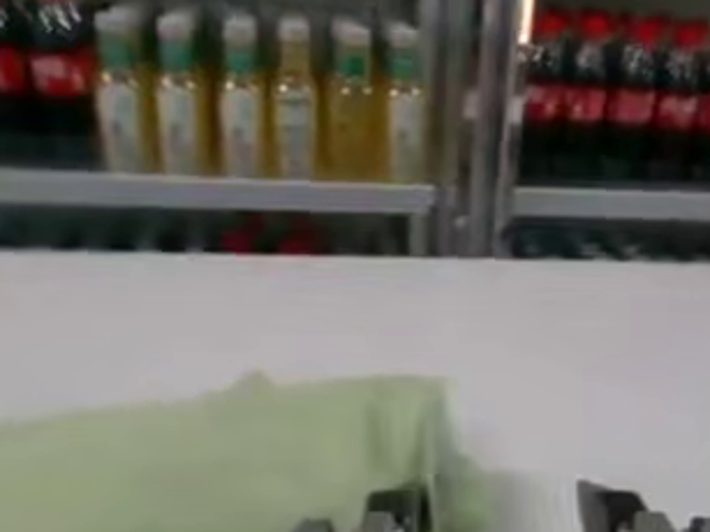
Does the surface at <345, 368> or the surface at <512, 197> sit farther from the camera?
The surface at <512, 197>
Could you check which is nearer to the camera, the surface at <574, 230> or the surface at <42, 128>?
The surface at <42, 128>
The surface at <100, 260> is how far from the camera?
Around 50.5 cm
